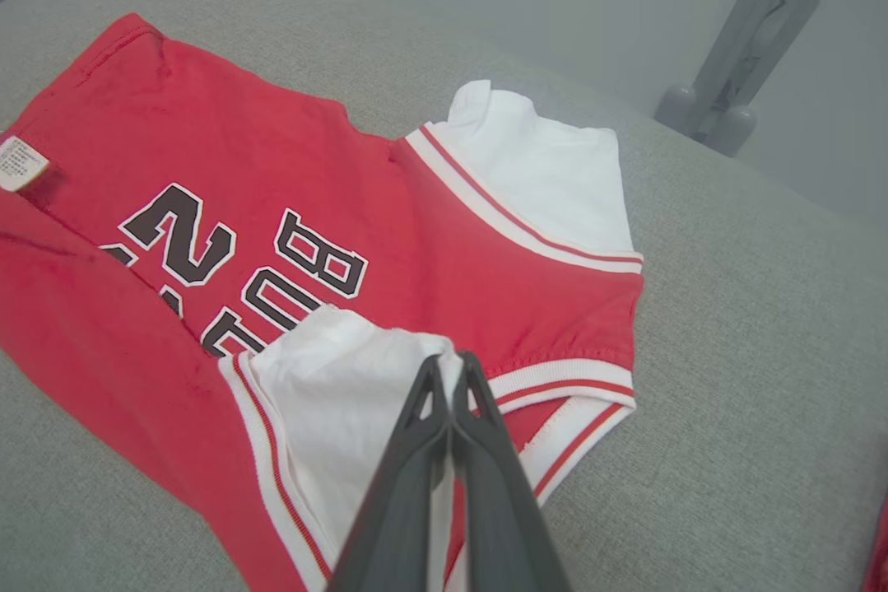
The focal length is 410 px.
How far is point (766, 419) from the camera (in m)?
0.190
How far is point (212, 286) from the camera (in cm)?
21.1
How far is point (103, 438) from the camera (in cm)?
18.9
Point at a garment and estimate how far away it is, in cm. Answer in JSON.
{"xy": [263, 215], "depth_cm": 22.8}
